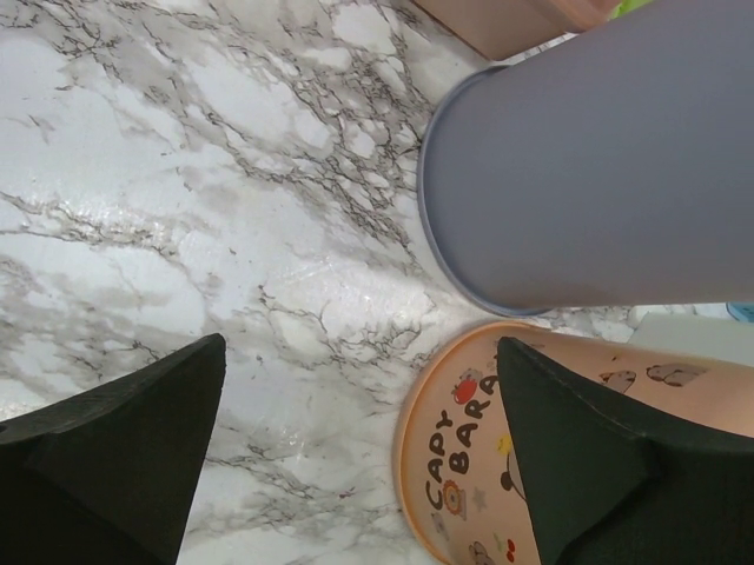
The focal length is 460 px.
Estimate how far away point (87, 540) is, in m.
0.08
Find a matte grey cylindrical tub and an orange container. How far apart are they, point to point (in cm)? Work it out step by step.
Matte grey cylindrical tub: at (587, 167), depth: about 27.8 cm
Orange container: at (501, 28), depth: about 38.4 cm
Gap in the image plane: about 14.7 cm
Depth gap = 38.4 - 27.8 = 10.6 cm
Total distance = sqrt(gap in the image plane^2 + depth gap^2) = sqrt(14.7^2 + 10.6^2) = 18.1 cm
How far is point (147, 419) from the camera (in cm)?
9.9
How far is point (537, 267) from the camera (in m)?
0.34
